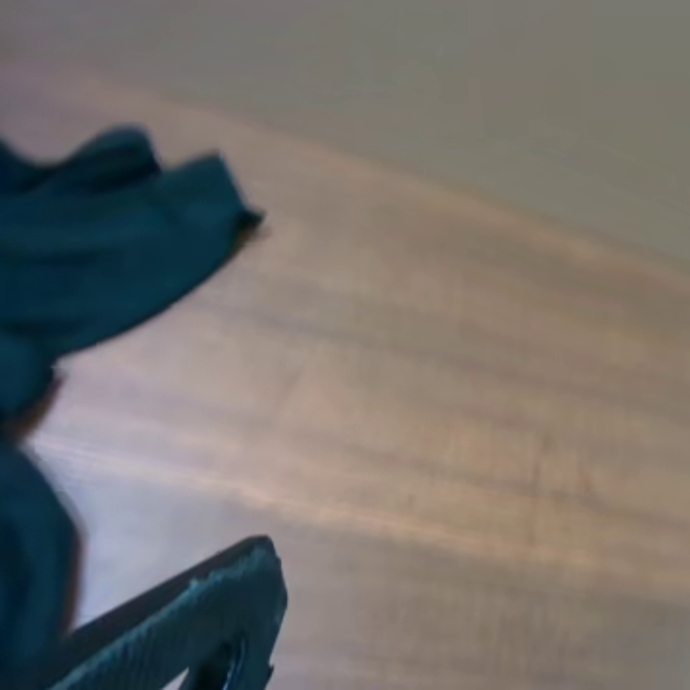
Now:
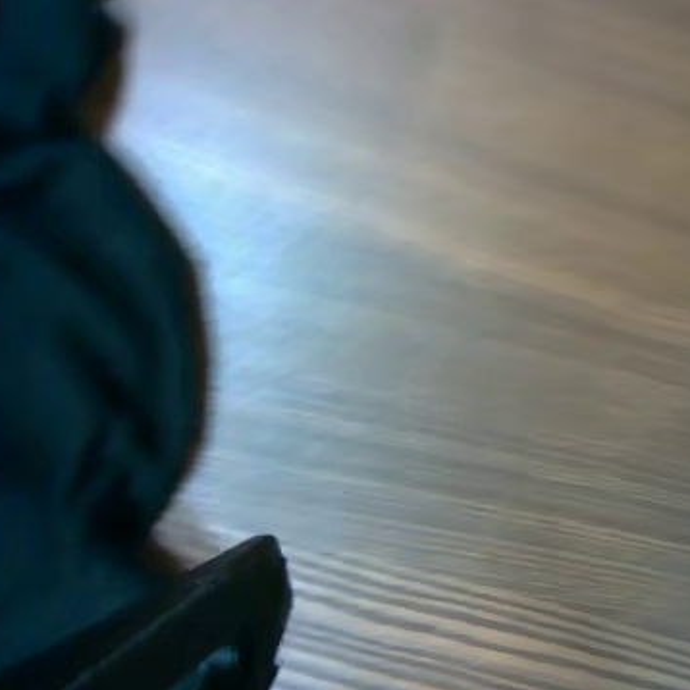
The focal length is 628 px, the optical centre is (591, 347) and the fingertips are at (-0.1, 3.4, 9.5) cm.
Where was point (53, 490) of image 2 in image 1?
out of view
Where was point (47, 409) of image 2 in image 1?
out of view
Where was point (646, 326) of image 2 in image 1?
[468, 548]
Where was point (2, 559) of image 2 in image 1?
out of view
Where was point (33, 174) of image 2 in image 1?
out of view
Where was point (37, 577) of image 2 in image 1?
out of view
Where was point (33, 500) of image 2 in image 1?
out of view
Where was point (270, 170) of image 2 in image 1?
[162, 460]
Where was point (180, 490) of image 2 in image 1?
out of view
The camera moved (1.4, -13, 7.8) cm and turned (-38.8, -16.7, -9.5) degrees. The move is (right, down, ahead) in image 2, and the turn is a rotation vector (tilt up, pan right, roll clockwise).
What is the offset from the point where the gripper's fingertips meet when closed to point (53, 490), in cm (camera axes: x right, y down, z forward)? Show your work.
Match in image 1: out of view, so can't triangulate
Estimated depth ~ 21.1 cm
Right of the camera ~ -18.4 cm
Down from the camera ~ 4.9 cm
From the fingertips = (right, down, depth) - fingertips = (-18.4, 4.9, 21.1) - (-0.1, 3.4, 9.5) = (-18.3, 1.5, 11.6) cm
If I closed now, would that point be between the fingertips? no
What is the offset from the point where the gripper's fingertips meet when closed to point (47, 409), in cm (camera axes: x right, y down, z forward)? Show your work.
Match in image 1: out of view, so can't triangulate
Estimated depth ~ 21.4 cm
Right of the camera ~ -18.8 cm
Down from the camera ~ 2.2 cm
From the fingertips = (right, down, depth) - fingertips = (-18.8, 2.2, 21.4) - (-0.1, 3.4, 9.5) = (-18.7, -1.2, 11.9) cm
If I closed now, would that point be between the fingertips? no
